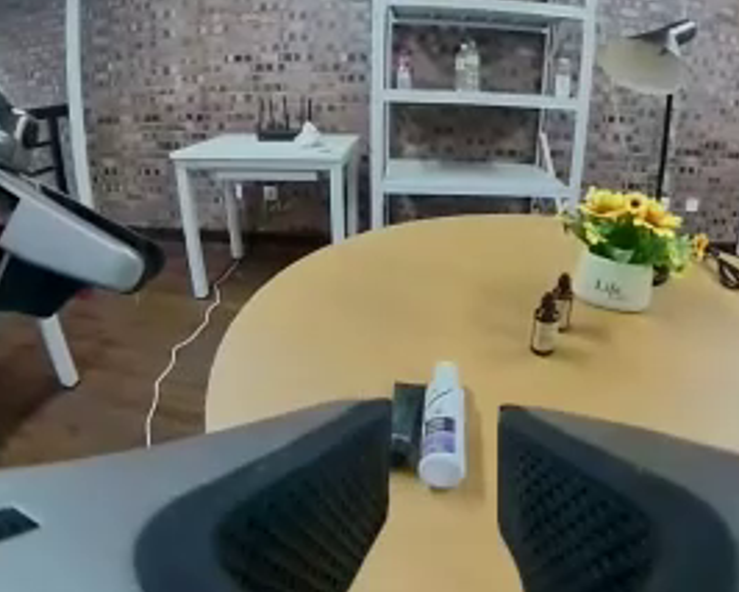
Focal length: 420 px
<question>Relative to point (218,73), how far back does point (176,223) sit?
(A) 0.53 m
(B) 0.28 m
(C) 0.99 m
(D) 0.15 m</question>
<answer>A</answer>
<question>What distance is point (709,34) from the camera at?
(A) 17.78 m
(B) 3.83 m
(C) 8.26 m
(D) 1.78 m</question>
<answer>D</answer>
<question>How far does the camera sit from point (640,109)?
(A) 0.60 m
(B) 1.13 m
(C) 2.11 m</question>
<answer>C</answer>
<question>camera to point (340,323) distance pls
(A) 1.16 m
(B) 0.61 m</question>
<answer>B</answer>
